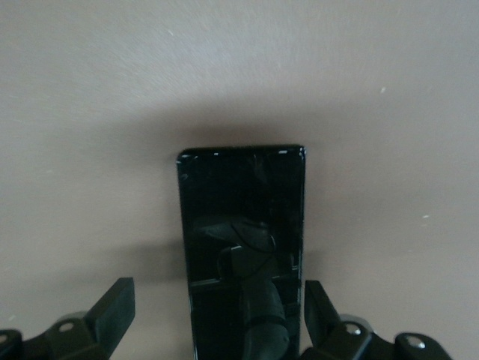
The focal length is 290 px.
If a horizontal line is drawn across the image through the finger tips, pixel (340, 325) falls below it.
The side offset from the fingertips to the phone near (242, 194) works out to 1 cm to the right.
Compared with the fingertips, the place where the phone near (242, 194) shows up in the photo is higher.
